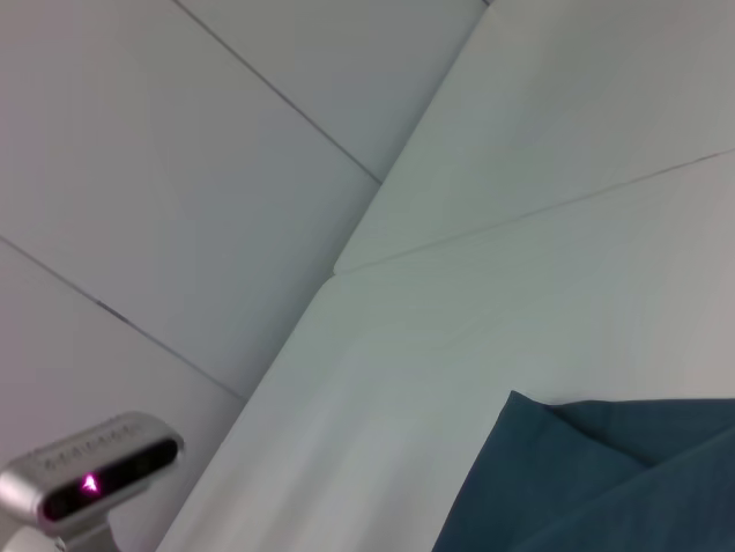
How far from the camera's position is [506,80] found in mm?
928

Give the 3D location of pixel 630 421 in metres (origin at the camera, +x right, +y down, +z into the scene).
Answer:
(0.144, 0.080, 0.385)

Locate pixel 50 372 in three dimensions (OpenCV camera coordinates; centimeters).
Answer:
(-39.0, 11.8, 87.4)

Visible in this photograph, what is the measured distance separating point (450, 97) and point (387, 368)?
0.55 m

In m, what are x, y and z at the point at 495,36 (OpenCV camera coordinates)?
(0.197, -0.369, 1.085)

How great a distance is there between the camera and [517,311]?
561 millimetres

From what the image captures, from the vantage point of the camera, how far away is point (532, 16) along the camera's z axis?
1002 mm

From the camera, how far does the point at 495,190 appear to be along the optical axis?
74.2 cm

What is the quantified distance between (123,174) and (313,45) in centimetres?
34.7

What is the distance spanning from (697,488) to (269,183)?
79.4cm

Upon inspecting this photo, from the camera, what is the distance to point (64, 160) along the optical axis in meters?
0.89

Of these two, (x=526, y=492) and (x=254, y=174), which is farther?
(x=254, y=174)

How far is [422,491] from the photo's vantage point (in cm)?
51.0

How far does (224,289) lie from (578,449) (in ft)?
2.23

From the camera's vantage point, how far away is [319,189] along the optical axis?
3.479ft

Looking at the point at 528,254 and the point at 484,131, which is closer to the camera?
the point at 528,254

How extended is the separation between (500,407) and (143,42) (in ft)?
2.36

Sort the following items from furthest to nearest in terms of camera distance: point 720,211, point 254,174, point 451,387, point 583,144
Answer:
point 254,174 → point 583,144 → point 451,387 → point 720,211

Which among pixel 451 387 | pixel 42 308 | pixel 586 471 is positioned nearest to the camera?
pixel 586 471

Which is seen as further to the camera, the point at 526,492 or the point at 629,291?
the point at 629,291

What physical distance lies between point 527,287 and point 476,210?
19.3 cm

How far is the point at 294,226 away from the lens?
3.410ft

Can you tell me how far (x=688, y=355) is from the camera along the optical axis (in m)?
0.40
